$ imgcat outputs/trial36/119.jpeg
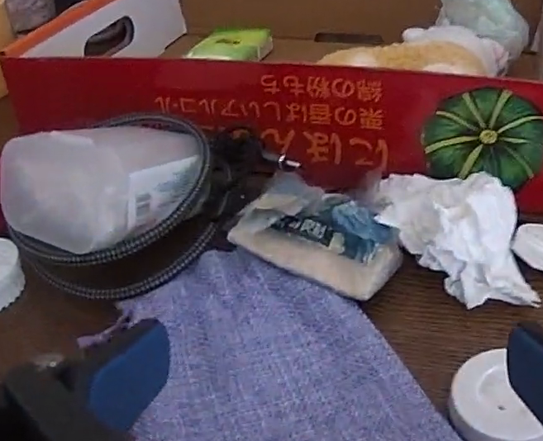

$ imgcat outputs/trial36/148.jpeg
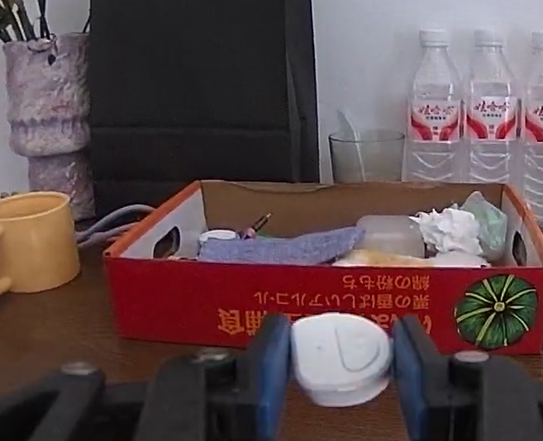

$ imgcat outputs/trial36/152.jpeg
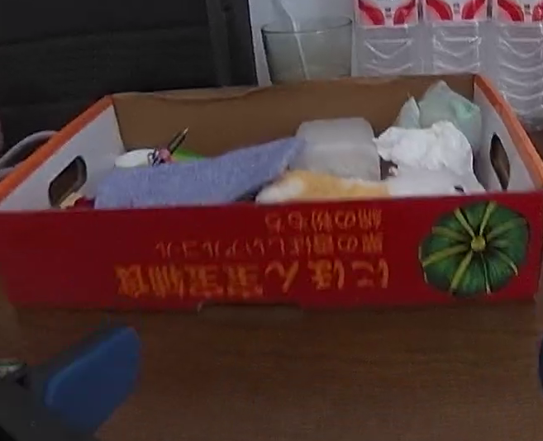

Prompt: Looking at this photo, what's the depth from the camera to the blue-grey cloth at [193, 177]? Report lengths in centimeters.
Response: About 43 cm from the camera.

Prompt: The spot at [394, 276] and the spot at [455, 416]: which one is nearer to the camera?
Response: The spot at [455, 416] sits closer.

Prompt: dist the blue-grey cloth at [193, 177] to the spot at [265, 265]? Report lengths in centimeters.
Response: Roughly 12 cm.

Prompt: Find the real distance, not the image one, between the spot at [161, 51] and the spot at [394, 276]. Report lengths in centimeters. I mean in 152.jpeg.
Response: Roughly 32 cm in a straight line.

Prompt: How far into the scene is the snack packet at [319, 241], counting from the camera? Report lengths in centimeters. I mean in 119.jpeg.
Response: About 25 cm from the camera.

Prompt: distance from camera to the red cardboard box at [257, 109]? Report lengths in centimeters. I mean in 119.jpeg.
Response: I'd say 31 cm.

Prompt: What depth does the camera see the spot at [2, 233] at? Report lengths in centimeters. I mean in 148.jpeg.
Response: Roughly 55 cm from the viewpoint.

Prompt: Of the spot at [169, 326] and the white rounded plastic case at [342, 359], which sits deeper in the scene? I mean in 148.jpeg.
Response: The spot at [169, 326] is deeper.

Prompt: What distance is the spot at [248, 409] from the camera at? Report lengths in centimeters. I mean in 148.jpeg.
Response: Estimated at 9 cm.

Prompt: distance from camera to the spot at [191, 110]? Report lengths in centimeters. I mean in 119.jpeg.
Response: Roughly 32 cm from the viewpoint.

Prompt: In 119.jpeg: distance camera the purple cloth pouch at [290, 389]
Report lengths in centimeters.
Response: Somewhere near 21 cm.

